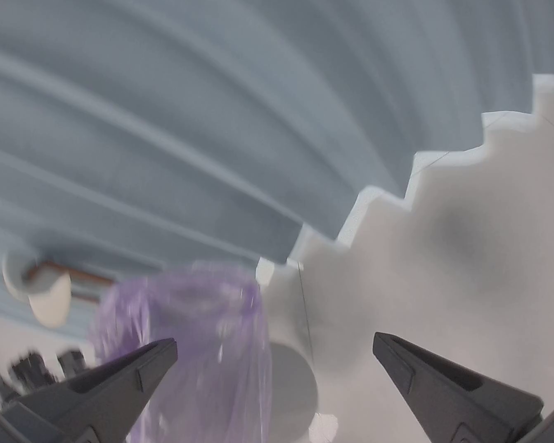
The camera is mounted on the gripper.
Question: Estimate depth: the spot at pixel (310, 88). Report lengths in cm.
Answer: approximately 29.6 centimeters

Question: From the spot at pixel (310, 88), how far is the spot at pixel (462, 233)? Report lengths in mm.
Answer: approximately 403 millimeters

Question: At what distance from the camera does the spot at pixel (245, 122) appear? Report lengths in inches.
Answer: approximately 14.1 inches

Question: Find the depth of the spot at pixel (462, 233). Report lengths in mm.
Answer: approximately 355 millimeters

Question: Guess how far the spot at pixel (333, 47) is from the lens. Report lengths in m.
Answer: approximately 0.261 meters

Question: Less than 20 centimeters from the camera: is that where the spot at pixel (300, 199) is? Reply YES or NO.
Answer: NO

